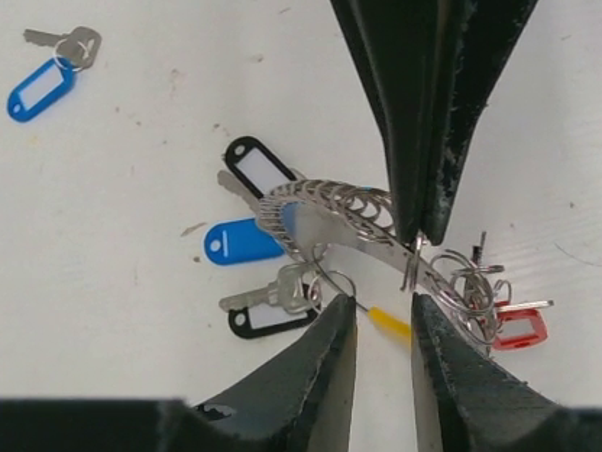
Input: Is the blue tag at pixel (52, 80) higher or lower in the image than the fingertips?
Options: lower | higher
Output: higher
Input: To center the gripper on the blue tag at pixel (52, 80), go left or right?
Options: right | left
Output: left
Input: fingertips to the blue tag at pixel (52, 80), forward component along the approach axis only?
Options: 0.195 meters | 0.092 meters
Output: 0.195 meters
